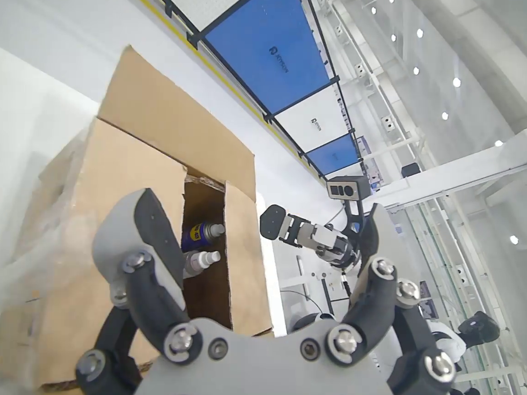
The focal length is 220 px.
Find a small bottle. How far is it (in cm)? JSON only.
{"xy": [197, 261], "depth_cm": 32.8}
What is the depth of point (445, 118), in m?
7.405
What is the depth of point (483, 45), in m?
6.271
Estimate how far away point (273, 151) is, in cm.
326.0
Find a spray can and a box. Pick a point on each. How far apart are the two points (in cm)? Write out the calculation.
Spray can: pixel (203, 234), depth ~ 39.2 cm
Box: pixel (152, 137), depth ~ 27.7 cm
Offset in the image plane ~ 15.0 cm
Depth offset = 39.2 - 27.7 = 11.5 cm
Total distance = sqrt(offset in the image plane**2 + depth offset**2) = sqrt(15.0**2 + 11.5**2) = 18.9 cm
